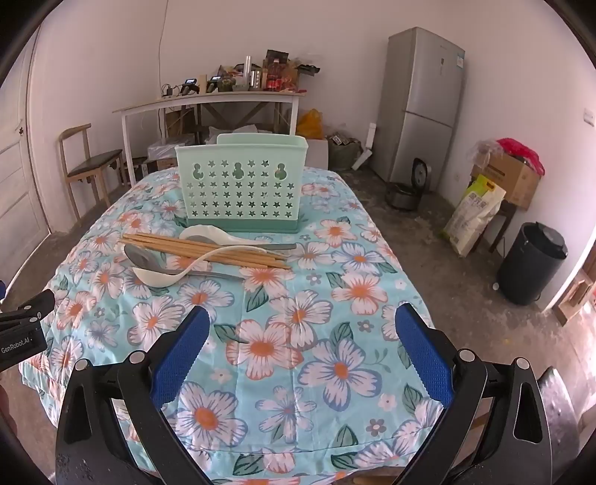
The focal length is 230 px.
From the camera's point of view, is point (259, 384) more than 74 millimetres away? Write 1 for yes and 0 for no.
=> 1
Is it the case that point (450, 396) lies farther from the camera than point (201, 234)? Write 1 for yes and 0 for no.
=> 0
From where this photo was taken, how far away is point (432, 225)?
=> 1485 millimetres
how far is point (201, 234) from point (448, 82) in real life
=> 2255 millimetres
What depth does the camera see point (335, 150) at?
=> 1955 millimetres
Please compute the straight-line distance between point (450, 396) and point (335, 150).
=> 2128 millimetres
Give me the difference in range between point (448, 82) and point (339, 231), the first being farther.
=> 980 millimetres
